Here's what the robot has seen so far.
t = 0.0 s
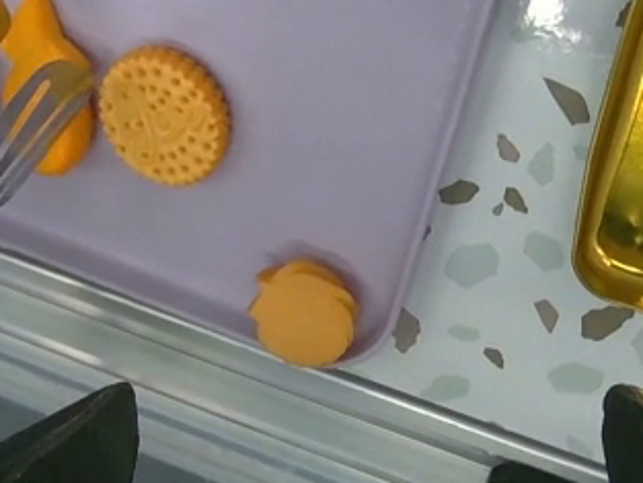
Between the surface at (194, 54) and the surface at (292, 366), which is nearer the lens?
The surface at (194, 54) sits closer.

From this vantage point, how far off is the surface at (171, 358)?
The camera is 357 millimeters from the surface at (171, 358).

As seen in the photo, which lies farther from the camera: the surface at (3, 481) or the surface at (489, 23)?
It's the surface at (489, 23).

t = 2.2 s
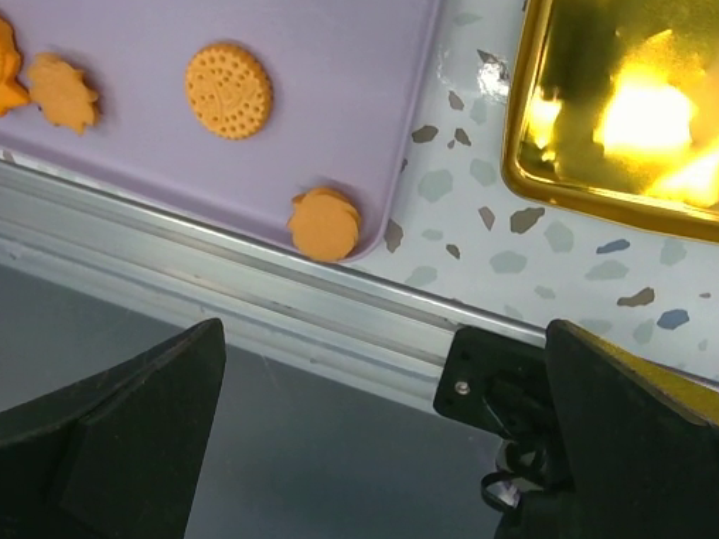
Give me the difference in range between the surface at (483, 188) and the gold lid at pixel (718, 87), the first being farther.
It's 60 millimeters deeper.

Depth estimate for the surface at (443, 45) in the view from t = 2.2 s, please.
254 millimeters.

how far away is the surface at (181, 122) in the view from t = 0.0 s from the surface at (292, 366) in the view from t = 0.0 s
Just about 112 millimeters.

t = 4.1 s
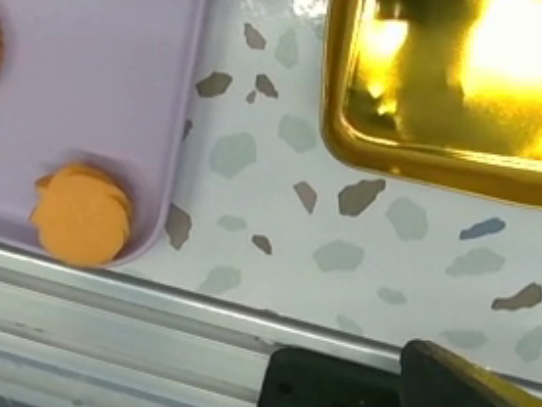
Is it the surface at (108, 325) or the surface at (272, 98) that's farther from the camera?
the surface at (108, 325)

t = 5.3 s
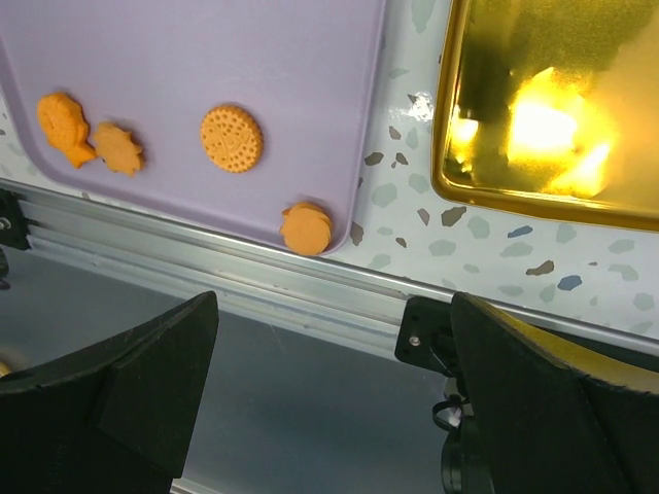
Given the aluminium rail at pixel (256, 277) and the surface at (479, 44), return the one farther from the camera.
I'd go with the aluminium rail at pixel (256, 277).

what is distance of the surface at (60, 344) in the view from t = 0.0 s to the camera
378 millimeters, roughly.

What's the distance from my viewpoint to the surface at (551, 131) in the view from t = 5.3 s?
The depth is 234 millimeters.

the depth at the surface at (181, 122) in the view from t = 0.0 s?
The depth is 282 millimeters.

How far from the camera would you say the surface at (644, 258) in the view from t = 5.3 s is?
It's roughly 258 millimeters from the lens.

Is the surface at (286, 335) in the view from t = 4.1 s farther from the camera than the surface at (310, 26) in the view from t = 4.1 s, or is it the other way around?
The surface at (286, 335) in the view from t = 4.1 s.

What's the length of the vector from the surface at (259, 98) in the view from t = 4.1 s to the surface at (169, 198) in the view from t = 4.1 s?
Estimated: 50 millimeters.

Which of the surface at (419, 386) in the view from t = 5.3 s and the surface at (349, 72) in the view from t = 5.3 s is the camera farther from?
The farther one is the surface at (419, 386) in the view from t = 5.3 s.

